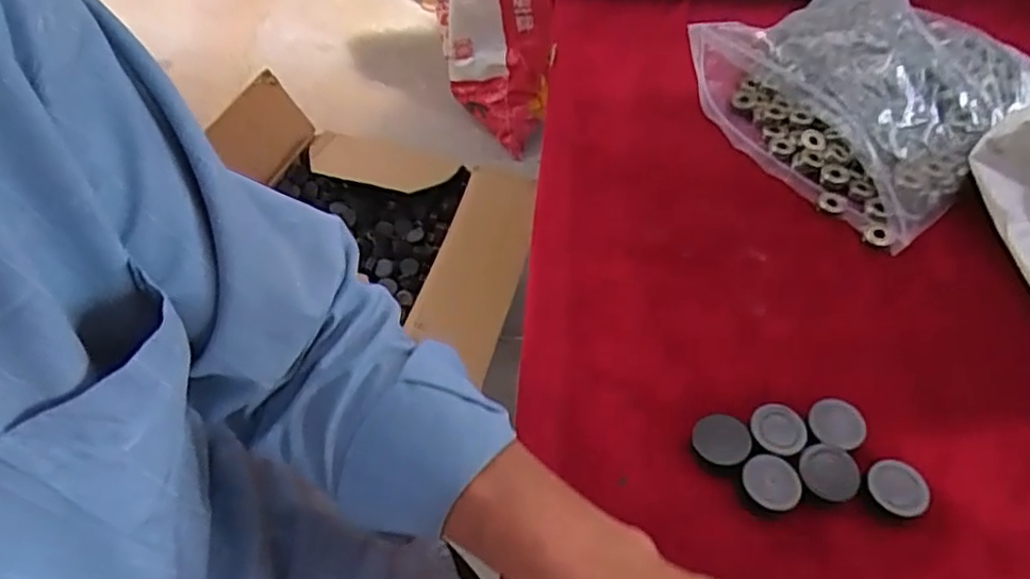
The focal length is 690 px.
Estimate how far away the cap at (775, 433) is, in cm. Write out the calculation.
Edges: (750, 429), (807, 430)
Actual size ≈ 3.3 cm
Size in the image = √((807 - 750)² + (430 - 429)²) = 57 px
Distance = focal length × actual size / size in the image = 690 × 3.3 / 57 = 39.9 cm
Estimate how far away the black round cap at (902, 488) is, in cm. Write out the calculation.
Edges: (867, 489), (930, 489)
Actual size ≈ 3.5 cm
Size in the image = 930 - 867 = 63 px
Distance = focal length × actual size / size in the image = 690 × 3.5 / 63 = 38.3 cm
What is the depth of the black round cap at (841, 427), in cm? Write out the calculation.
Edges: (808, 424), (866, 424)
Actual size ≈ 3.4 cm
Size in the image = 866 - 808 = 58 px
Distance = focal length × actual size / size in the image = 690 × 3.4 / 58 = 40.4 cm
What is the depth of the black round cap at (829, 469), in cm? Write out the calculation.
Edges: (798, 472), (860, 472)
Actual size ≈ 3.4 cm
Size in the image = 860 - 798 = 62 px
Distance = focal length × actual size / size in the image = 690 × 3.4 / 62 = 37.8 cm
